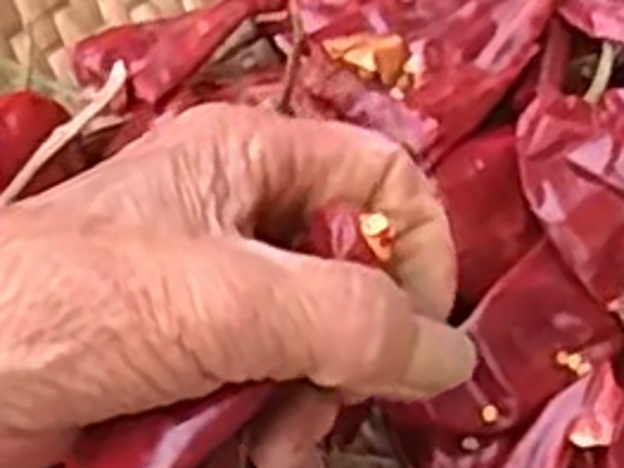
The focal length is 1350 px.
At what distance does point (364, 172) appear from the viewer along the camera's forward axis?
0.957ft

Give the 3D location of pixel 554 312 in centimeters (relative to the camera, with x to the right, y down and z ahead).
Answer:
(6.6, 2.2, 38.3)

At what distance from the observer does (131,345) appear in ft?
0.81

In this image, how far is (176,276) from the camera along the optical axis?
248mm

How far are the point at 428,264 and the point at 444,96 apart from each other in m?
0.11

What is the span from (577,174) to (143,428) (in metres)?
0.17

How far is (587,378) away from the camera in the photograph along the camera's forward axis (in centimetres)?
37.6

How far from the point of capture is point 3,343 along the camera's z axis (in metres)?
0.24

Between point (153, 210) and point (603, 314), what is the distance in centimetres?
16.9

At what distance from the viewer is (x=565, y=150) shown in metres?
0.38

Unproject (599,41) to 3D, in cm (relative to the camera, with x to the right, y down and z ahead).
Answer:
(8.4, -5.6, 41.9)

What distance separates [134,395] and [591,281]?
0.560ft

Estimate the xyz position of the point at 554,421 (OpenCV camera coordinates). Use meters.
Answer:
(0.065, 0.051, 0.371)

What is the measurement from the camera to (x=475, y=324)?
375 millimetres

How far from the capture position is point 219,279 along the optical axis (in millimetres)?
249

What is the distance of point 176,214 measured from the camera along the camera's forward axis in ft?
0.86
